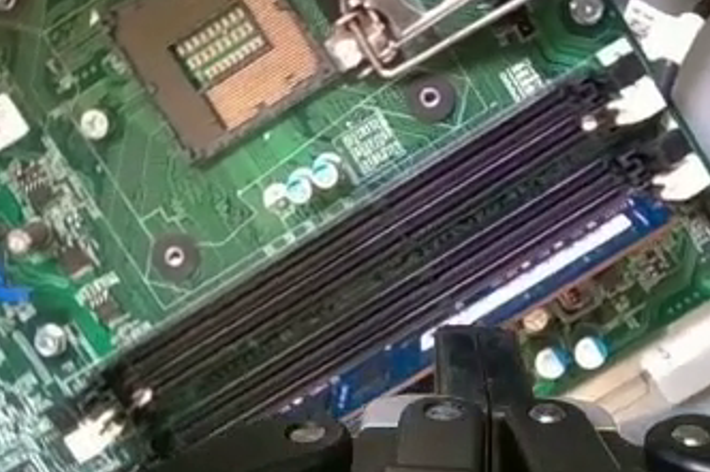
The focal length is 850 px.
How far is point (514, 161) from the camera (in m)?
0.201
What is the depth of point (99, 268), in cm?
21.0
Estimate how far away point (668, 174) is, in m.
0.191
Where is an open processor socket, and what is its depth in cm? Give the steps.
Location: (221, 39)
Edge pixels: (149, 91), (288, 2)
Size in pixels = √((288 − 149)² + (91 − 2)²) = 165 px
Physical size ≈ 4.0 cm
Distance from the camera = focal length × physical size / size in pixels = 850 × 4.0 / 165 = 20.6 cm
